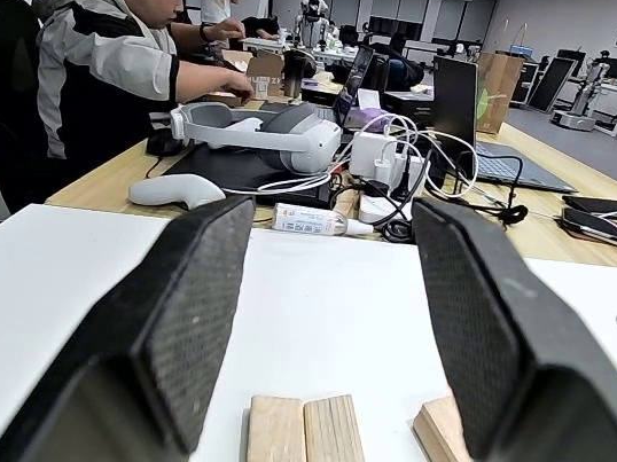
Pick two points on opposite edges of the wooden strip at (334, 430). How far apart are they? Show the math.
True size ≈ 3.4 cm
Endpoints: (305, 433), (357, 428)
Apparent size = √((357 - 305)² + (433 - 428)²) = 52 px
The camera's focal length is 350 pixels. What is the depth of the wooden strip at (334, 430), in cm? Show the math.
Depth = focal length · true size / apparent size = 350 · 3.4 / 52 = 22.9 cm
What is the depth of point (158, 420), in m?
0.058
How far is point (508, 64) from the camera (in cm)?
118.4
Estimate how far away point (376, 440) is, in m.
0.239
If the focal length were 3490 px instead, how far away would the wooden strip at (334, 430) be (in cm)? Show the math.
Depth = focal length · true size / apparent size = 3490 · 3.4 / 52 = 228.2 cm
